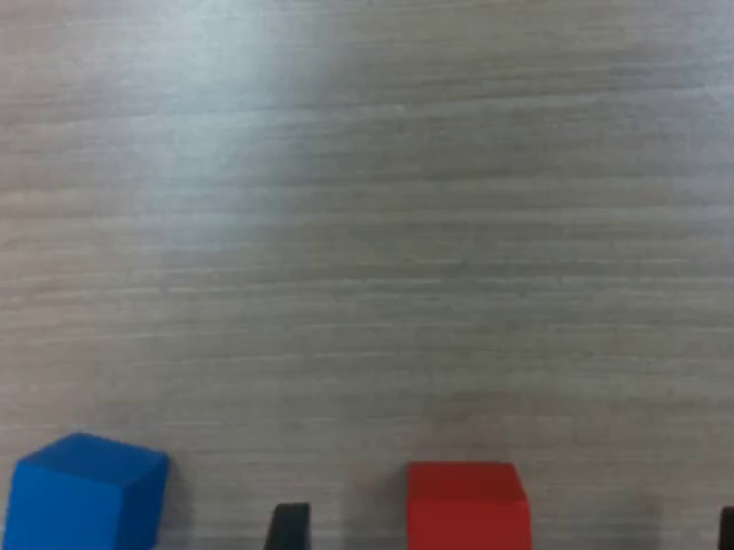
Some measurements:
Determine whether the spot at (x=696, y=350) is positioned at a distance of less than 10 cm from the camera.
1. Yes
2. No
2
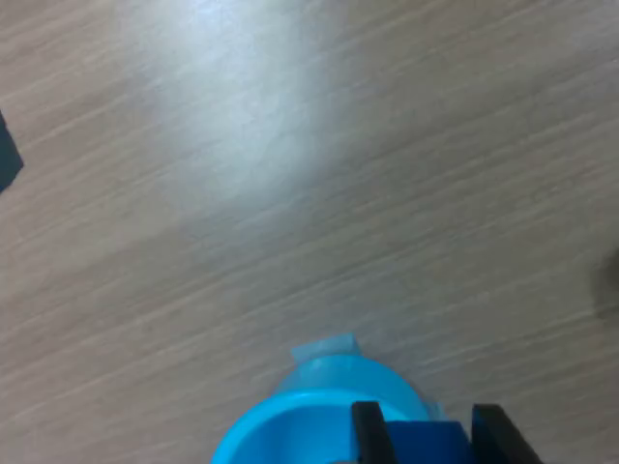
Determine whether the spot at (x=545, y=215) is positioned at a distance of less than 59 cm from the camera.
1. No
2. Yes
2
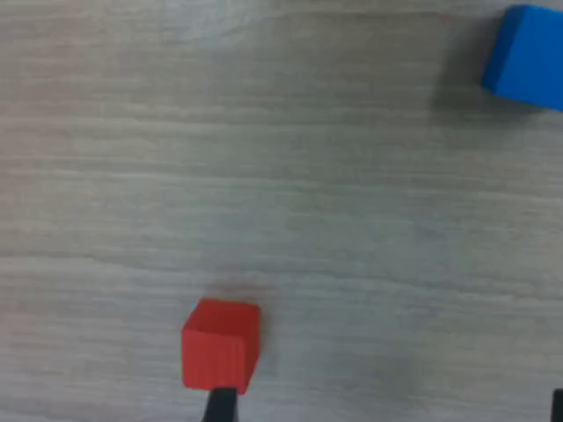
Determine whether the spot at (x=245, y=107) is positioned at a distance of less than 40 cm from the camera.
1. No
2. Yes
2
